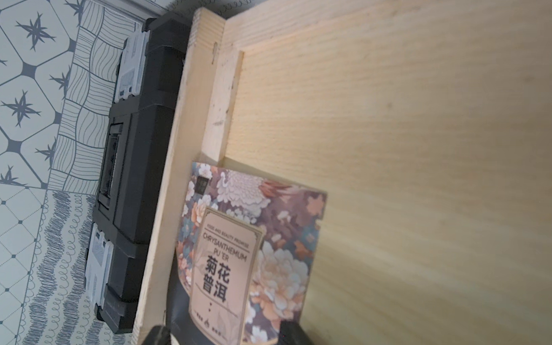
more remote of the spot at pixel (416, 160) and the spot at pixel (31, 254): The spot at pixel (31, 254).
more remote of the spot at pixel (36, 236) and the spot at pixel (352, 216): The spot at pixel (36, 236).
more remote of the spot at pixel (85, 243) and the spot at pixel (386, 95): The spot at pixel (85, 243).
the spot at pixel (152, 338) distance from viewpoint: 8 cm.
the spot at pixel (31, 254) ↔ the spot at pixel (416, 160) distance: 60 cm.
